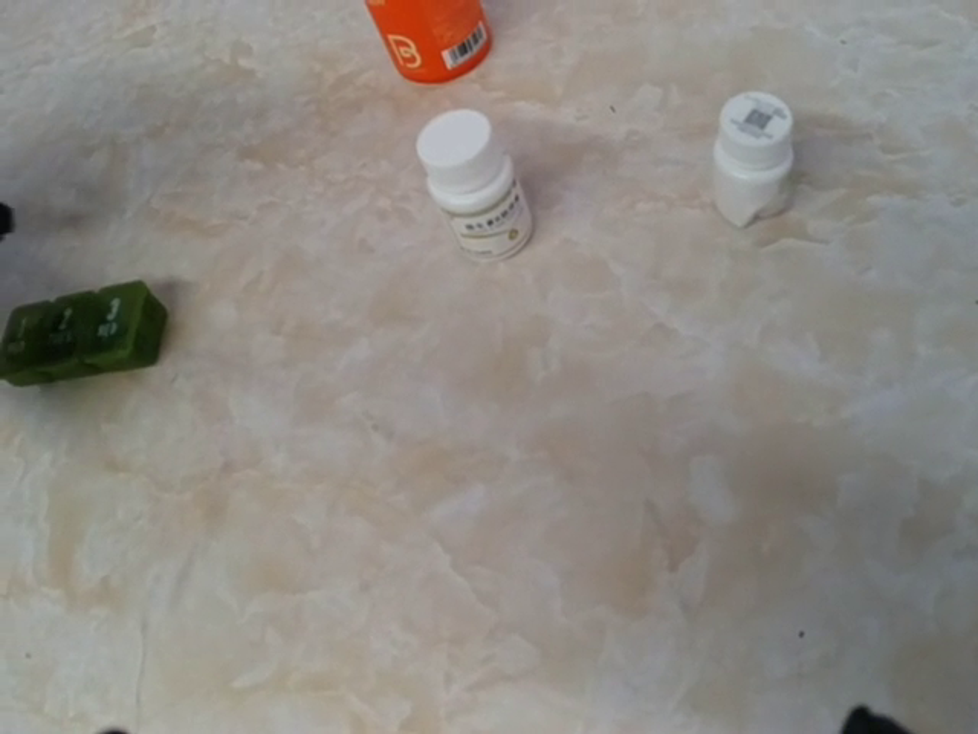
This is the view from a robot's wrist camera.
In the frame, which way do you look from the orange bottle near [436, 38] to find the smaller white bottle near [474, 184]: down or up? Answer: Down
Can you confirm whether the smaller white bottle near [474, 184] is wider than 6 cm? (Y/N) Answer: N
